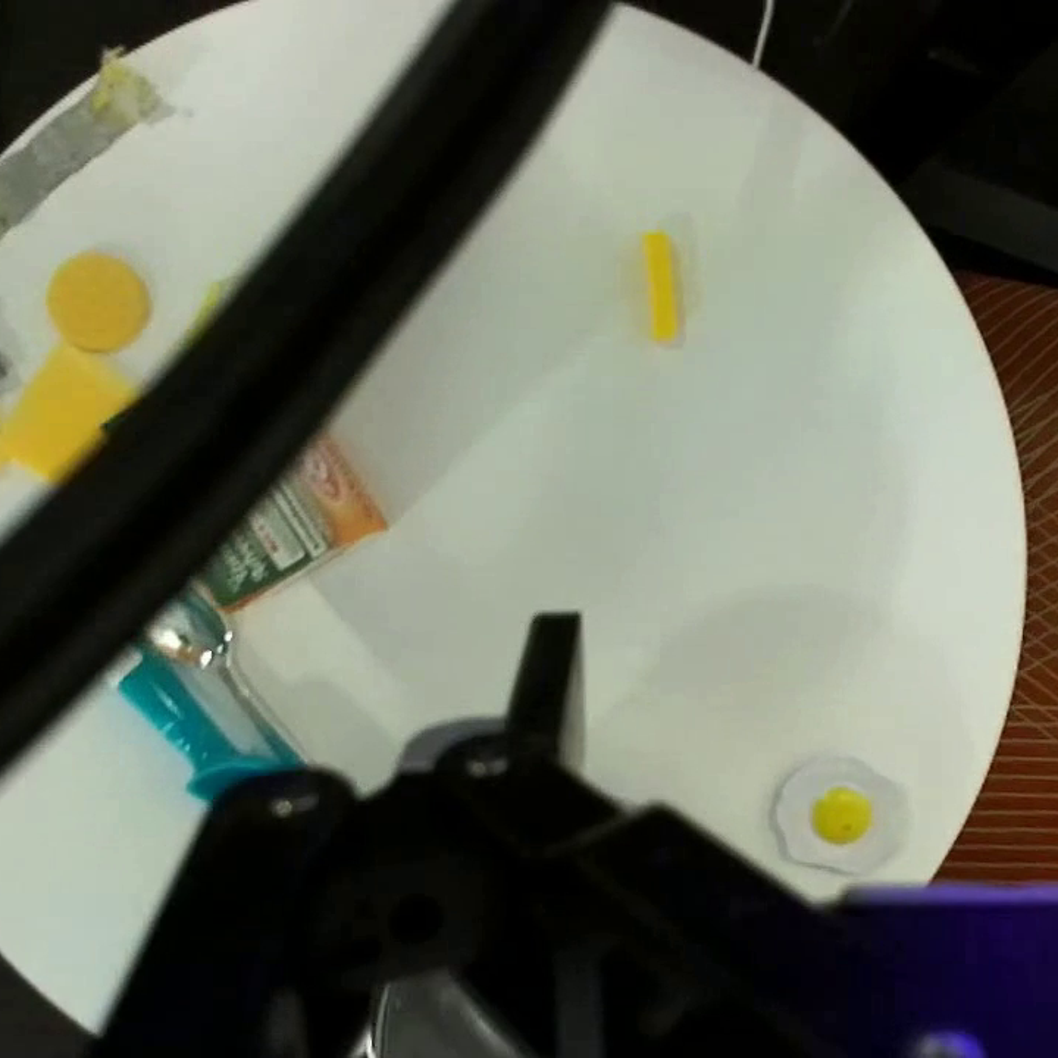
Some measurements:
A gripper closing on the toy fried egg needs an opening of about 7.0 cm.
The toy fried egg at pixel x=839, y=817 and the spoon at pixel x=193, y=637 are 34.6 cm apart.
